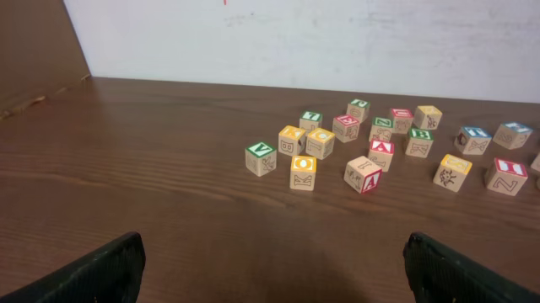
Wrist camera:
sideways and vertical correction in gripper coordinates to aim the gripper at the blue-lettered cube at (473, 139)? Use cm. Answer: 28.4 right, 8.0 down
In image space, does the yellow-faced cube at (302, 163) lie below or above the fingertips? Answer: above
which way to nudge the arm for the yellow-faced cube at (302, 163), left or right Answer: right
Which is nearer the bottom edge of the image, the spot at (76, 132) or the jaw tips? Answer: the jaw tips
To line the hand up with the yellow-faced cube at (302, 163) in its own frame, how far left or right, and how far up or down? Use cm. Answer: 3.7 right, 8.6 down
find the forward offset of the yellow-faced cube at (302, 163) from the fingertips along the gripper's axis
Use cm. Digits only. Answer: 22.0
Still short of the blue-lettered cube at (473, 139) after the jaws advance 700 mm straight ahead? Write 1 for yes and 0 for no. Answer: 0
